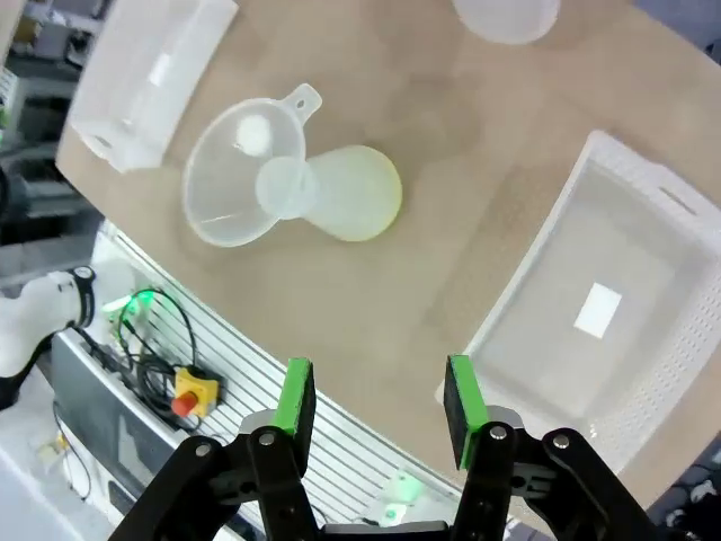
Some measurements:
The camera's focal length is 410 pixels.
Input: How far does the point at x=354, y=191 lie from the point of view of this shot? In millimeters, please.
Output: Looks like 351 millimeters.
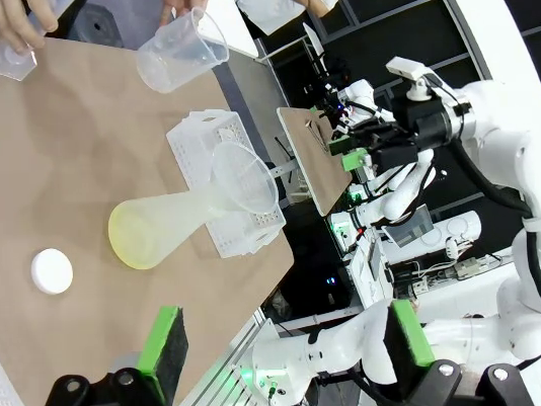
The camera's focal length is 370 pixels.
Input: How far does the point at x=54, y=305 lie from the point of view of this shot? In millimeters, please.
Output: Looks like 362 millimeters.
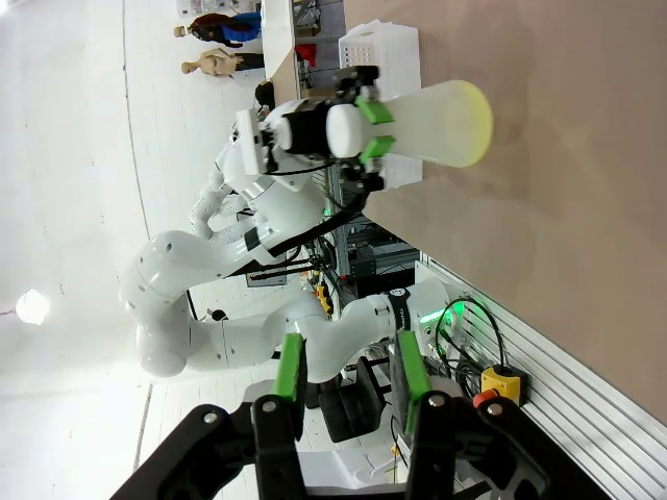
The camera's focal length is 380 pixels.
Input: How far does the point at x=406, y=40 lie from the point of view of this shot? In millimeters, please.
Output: Looks like 529 millimeters.
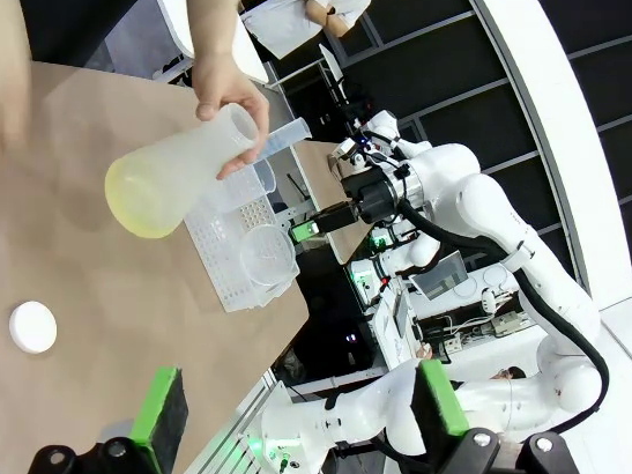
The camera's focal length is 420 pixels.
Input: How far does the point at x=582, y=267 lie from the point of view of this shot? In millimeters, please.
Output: Looks like 4123 millimeters.
